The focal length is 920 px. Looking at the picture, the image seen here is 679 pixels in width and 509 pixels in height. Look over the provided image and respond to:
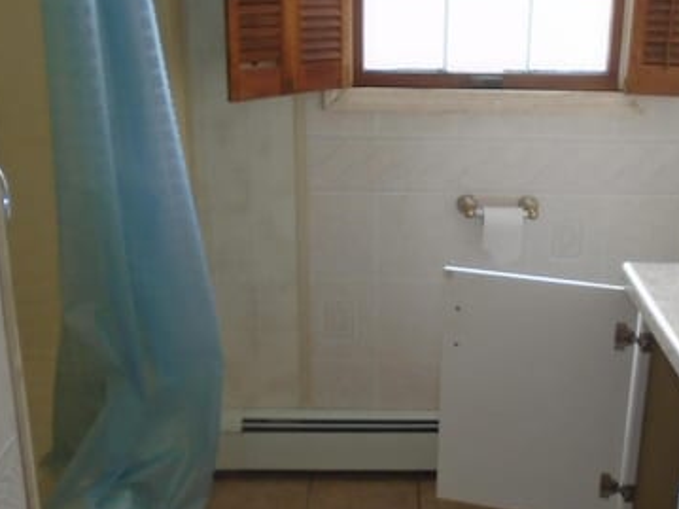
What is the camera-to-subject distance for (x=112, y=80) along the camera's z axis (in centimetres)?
184

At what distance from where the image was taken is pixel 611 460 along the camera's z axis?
6.67 feet

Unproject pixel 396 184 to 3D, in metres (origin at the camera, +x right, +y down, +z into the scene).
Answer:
(0.16, -0.19, 2.51)

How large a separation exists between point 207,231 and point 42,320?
1.61 feet

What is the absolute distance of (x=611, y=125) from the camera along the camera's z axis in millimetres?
2422

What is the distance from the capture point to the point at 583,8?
2.41m

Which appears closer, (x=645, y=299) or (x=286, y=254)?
(x=645, y=299)

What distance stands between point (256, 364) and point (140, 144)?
999mm

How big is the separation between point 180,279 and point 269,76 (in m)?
0.63

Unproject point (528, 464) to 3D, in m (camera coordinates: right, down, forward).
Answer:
(0.44, 0.48, 2.10)

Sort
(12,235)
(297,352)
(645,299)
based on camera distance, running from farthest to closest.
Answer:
(297,352) → (12,235) → (645,299)

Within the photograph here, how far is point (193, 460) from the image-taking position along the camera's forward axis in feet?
6.79

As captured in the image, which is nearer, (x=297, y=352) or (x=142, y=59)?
(x=142, y=59)

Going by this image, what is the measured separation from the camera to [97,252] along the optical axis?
185cm

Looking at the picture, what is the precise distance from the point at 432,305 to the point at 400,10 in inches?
32.4

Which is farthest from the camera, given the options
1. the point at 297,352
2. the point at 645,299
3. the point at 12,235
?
the point at 297,352

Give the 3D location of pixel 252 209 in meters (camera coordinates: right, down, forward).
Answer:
(-0.24, -0.12, 2.55)

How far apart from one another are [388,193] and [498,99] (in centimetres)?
39

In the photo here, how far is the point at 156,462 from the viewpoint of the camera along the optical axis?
6.64 ft

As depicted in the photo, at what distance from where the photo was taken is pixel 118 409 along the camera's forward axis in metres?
1.97

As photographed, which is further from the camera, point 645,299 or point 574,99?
point 574,99

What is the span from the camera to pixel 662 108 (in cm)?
240

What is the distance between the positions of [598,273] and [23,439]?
1.86m
